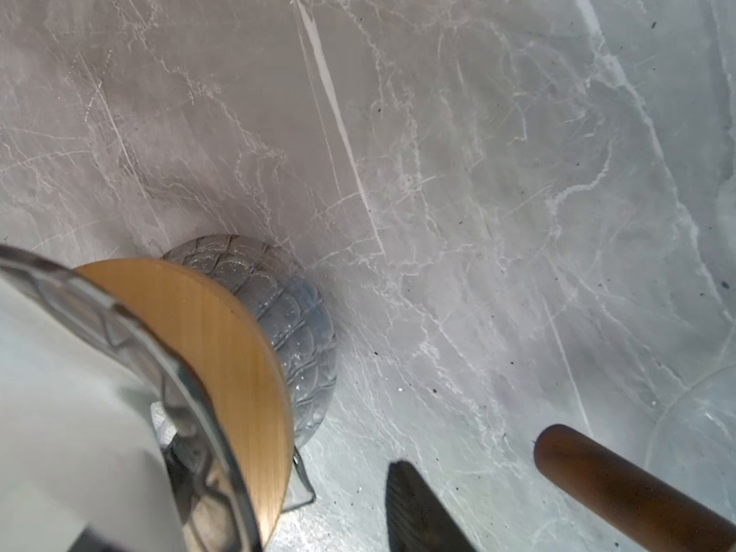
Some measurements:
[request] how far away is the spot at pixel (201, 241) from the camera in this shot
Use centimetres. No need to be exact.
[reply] 22 centimeters.
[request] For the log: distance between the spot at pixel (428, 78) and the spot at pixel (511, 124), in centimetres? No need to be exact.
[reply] That's roughly 5 centimeters.
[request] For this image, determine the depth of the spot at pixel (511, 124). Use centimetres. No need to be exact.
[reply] 23 centimeters, roughly.
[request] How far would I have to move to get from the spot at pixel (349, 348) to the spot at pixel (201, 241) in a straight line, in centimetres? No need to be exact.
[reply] approx 9 centimeters
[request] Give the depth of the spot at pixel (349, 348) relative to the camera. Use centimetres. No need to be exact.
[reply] Close to 23 centimeters.
